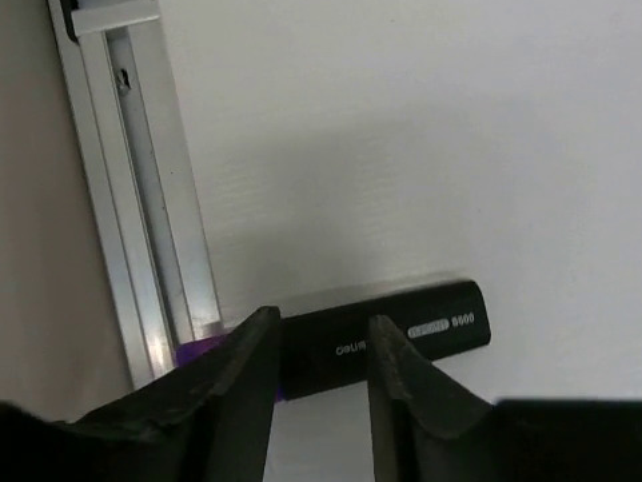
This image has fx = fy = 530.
Depth of the aluminium rail near (143, 207) from the viewer, in cm?
Answer:
20.5 centimeters
does the black marker near (429, 325) exceed 35 centimeters in distance from the camera
Answer:
no
Range to the spot at (413, 249), in cm?
Answer:
18.7 centimeters
Estimate the real-world distance between the aluminium rail near (143, 207) and the spot at (413, 249). Report lengths in cm.
Answer:
10.4 centimeters
Distance of the spot at (395, 188) from the lens, in cm?
Answer:
18.8 centimeters
From where this photo was taken, how far away is the spot at (633, 289), in cm?
Answer:
18.6 centimeters
Estimate the camera's range to the spot at (68, 82). Report lengths in cm.
Answer:
20.7 centimeters
what is distance of the spot at (430, 52) to the camera
Report lengths in cm.
Answer:
18.9 centimeters
